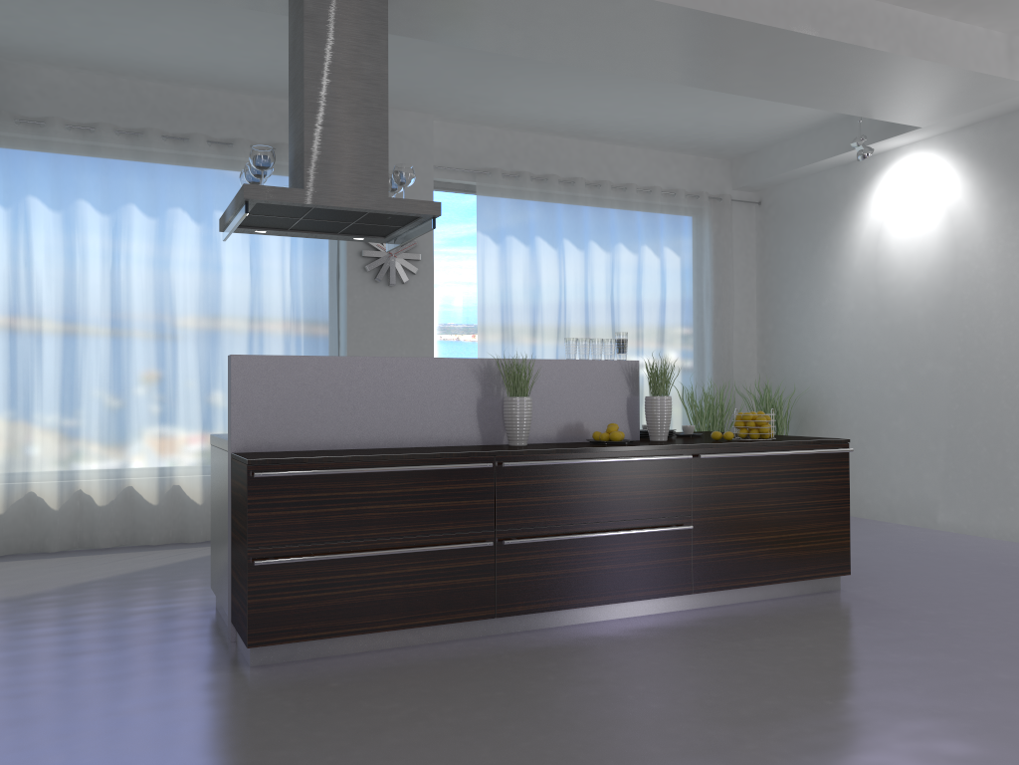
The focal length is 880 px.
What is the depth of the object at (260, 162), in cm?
430.3
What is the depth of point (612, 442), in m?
4.595
